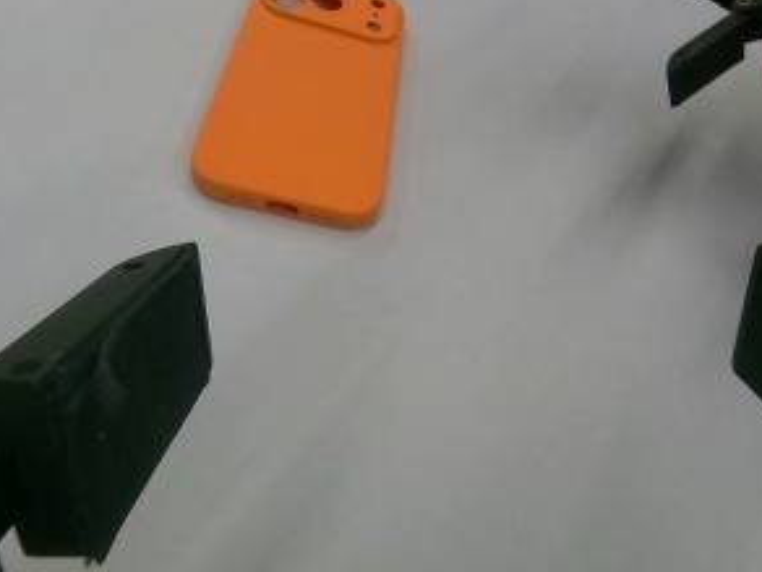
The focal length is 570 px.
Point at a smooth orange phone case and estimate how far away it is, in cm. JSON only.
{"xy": [290, 147], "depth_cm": 22.9}
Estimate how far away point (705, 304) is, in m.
0.27
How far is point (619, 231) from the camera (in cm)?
27.5
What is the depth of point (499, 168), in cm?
27.4
